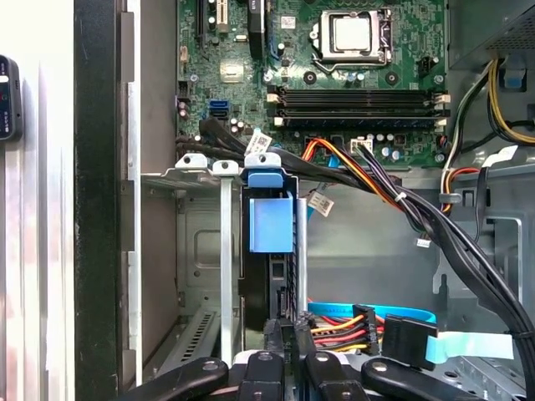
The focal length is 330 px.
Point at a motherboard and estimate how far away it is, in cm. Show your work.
Location: (348, 73)
Endpoints: (177, 83), (445, 83)
Span in the image = 445 - 177 = 268 px
Actual span: about 24.4 cm
Distance = focal length * actual span / span in the image = 330 * 24.4 / 268 = 30.0 cm
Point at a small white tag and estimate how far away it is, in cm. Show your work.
Location: (318, 200)
Endpoints: (310, 196), (330, 210)
Span in the image = sqrt((330 - 310)^2 + (210 - 196)^2) = 24 px
Actual span: about 2.0 cm
Distance = focal length * actual span / span in the image = 330 * 2.0 / 24 = 27.5 cm
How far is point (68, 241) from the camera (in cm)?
31.6
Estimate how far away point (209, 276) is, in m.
0.313
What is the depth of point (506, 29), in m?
0.245
